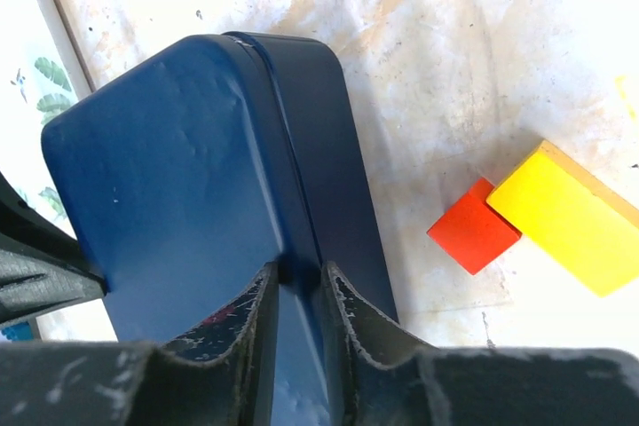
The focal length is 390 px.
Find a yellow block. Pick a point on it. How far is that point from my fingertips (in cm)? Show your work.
Where the fingertips would meet: pixel (301, 268), depth ≈ 14.9 cm
Yellow block: pixel (592, 231), depth ≈ 12.5 cm
Ahead = object depth - fingertip depth = 12.5 - 14.9 = -2.4 cm
Right of the fingertips ≈ 9.6 cm
Down from the fingertips ≈ -1.5 cm
Straight-line distance = √(ahead² + right² + down²) = √((-2.4)² + 9.6² + (-1.5)²) = 10.0 cm
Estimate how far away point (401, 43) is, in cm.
16.4
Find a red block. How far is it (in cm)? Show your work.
Pixel: (472, 231)
Opposite edges: (454, 204), (501, 253)
Size in pixels = √((501 - 454)² + (253 - 204)²) = 68 px
Physical size ≈ 2.5 cm
Distance = focal length × physical size / size in pixels = 390 × 2.5 / 68 = 14.3 cm
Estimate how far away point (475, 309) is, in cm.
18.3
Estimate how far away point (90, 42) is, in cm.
28.5
